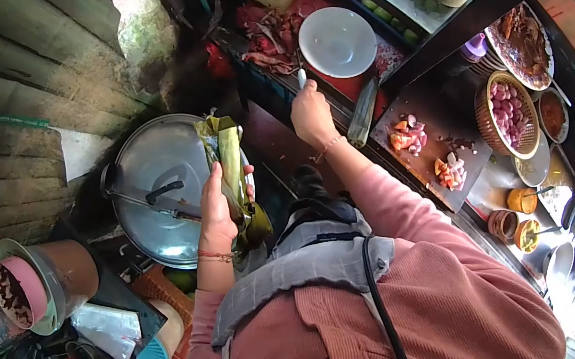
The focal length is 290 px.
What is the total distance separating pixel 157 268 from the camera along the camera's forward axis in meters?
1.021

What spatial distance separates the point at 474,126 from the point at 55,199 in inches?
39.54

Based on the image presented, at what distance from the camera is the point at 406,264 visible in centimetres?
23.3

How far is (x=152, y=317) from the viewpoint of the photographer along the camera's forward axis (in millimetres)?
600

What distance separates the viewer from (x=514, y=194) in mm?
538

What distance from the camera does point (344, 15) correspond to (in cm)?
51.6

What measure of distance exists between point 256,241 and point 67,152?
44.7 centimetres

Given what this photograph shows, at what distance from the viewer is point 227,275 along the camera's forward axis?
0.413 m

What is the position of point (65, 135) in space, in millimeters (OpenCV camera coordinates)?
(-446, -85, 448)

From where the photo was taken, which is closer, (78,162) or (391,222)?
(391,222)

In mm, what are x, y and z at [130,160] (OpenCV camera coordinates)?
(-375, -44, 620)

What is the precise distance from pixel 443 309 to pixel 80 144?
69.0cm

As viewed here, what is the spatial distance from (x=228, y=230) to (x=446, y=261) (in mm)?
309

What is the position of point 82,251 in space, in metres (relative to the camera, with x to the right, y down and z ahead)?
(-0.493, 0.180, 0.555)

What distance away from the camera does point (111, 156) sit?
2.162 feet

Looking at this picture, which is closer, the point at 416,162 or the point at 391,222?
the point at 391,222

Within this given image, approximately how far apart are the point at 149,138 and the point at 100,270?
1.185 feet

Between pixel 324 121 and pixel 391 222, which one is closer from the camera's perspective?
pixel 391 222

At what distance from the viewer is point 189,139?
2.039 ft

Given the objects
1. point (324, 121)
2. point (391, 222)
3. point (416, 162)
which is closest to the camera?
point (391, 222)

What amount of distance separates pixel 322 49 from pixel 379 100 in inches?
6.24

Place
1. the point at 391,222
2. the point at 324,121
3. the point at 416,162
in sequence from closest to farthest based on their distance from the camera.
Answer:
the point at 391,222 → the point at 324,121 → the point at 416,162

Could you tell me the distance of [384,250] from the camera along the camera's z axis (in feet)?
0.837
